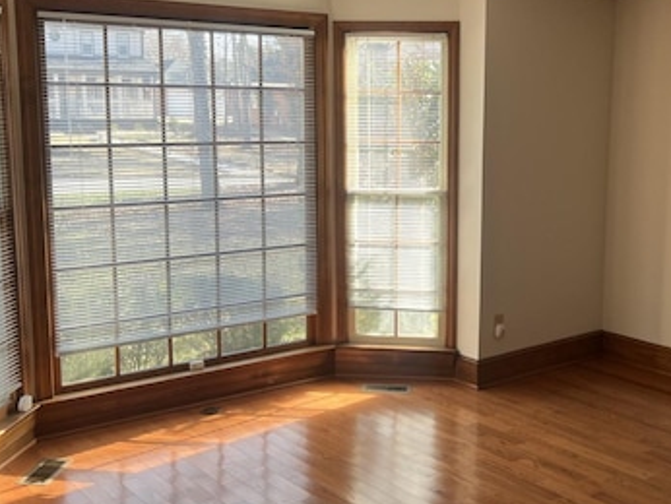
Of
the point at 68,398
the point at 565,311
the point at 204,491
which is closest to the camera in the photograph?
the point at 204,491

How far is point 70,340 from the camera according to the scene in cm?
475

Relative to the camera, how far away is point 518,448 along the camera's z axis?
173 inches

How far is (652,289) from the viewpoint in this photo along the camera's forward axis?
560 centimetres

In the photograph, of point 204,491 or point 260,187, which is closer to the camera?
point 204,491

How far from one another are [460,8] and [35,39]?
2.27 m

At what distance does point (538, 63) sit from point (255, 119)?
169 cm

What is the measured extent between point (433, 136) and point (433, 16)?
2.26ft

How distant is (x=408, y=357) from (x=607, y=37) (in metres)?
2.38

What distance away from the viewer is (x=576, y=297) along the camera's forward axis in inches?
227

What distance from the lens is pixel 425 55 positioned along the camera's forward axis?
527cm

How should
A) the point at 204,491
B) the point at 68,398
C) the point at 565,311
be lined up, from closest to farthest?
the point at 204,491 < the point at 68,398 < the point at 565,311

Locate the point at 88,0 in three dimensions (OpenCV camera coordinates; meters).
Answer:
(-1.19, -1.22, 4.56)

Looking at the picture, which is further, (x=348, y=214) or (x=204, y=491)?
(x=348, y=214)

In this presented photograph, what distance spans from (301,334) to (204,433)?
1035 millimetres

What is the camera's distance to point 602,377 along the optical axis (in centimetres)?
553

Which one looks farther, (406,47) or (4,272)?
(406,47)

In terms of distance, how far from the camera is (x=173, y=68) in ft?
15.9

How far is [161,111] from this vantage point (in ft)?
15.9

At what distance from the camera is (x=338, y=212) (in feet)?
18.0

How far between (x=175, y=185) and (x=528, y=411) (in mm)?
2269

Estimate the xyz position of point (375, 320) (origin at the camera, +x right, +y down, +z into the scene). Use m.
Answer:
(0.25, 0.42, 5.59)

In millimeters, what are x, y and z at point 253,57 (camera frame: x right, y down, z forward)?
(-448, -1078, 5105)
